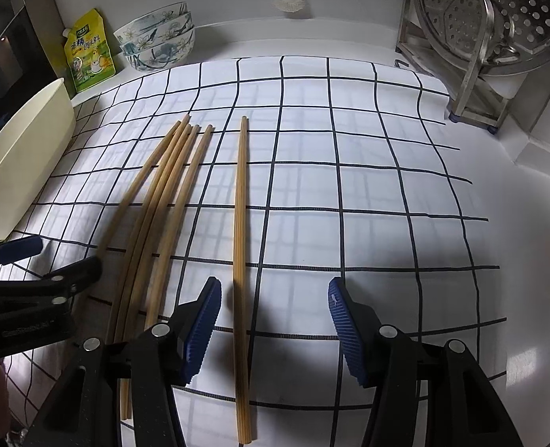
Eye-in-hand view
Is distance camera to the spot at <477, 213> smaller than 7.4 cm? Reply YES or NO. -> NO
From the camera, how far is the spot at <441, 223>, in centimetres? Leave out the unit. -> 14.0
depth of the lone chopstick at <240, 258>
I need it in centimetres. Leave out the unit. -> 14.0
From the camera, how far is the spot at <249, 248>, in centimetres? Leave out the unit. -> 14.4
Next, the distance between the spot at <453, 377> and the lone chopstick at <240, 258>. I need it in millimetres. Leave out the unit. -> 121
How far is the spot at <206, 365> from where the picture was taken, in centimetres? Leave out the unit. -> 11.1
